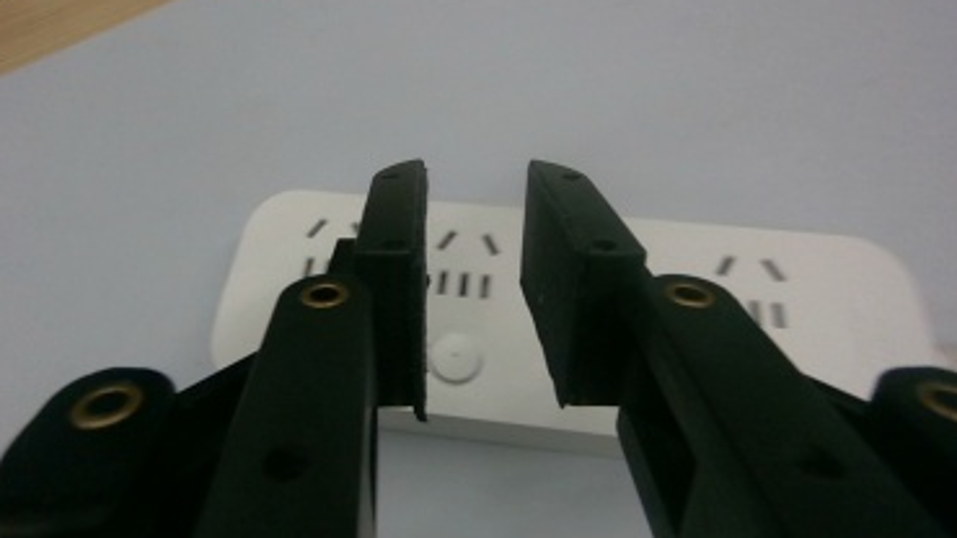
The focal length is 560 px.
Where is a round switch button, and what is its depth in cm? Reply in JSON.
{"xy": [453, 358], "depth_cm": 15.9}
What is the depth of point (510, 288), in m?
0.17
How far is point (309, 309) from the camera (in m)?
0.07
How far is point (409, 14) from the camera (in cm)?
27.1
